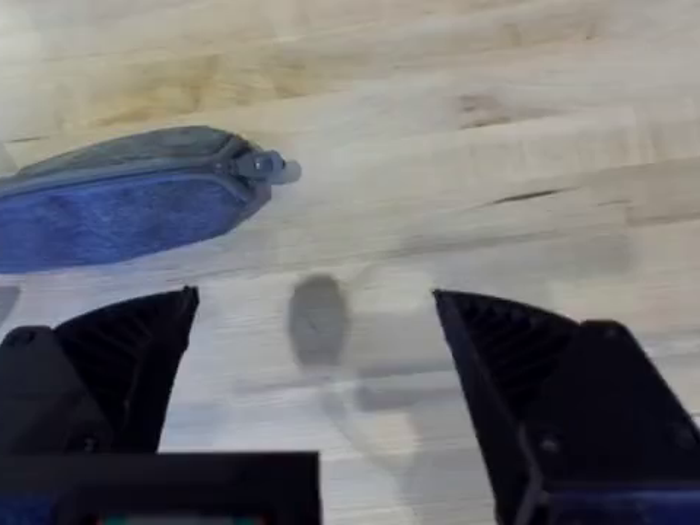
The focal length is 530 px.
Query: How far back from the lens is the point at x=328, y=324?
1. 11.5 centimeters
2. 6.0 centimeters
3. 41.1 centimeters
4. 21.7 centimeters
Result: 3
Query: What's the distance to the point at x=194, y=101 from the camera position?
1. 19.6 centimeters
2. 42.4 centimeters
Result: 2
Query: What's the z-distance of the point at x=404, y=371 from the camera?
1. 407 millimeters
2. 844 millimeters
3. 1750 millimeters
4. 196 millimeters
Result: 1
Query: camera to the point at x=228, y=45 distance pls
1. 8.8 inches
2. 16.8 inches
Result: 2
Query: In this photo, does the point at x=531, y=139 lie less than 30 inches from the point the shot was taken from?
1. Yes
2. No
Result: 1
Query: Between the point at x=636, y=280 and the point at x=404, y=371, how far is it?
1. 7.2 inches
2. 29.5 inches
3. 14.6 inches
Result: 1
